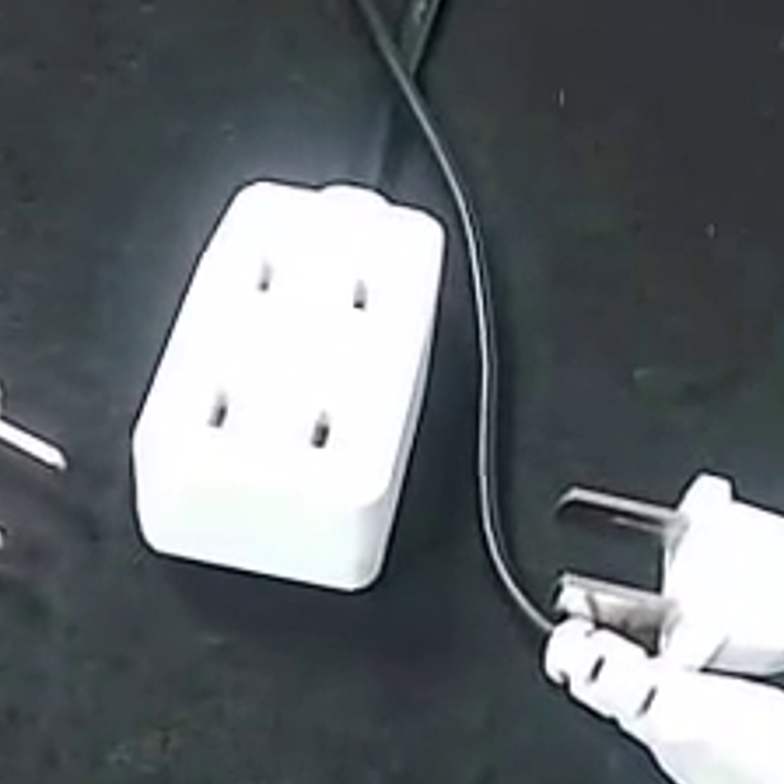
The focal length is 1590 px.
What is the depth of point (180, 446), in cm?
17.9
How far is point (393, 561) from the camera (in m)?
0.197
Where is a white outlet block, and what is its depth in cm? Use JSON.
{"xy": [274, 439], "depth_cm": 17.9}
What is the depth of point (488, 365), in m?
0.207
